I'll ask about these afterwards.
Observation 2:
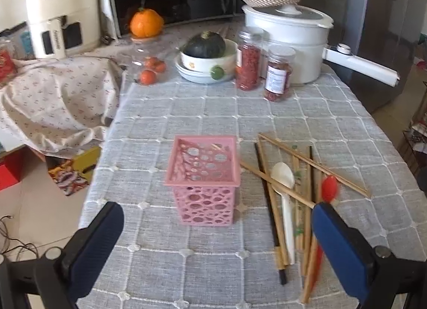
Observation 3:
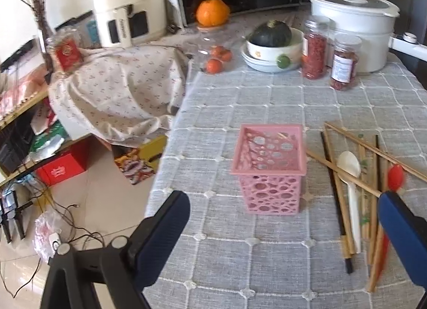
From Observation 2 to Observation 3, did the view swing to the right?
No.
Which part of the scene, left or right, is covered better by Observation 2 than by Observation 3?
Right.
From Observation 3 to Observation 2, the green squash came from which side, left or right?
Right.
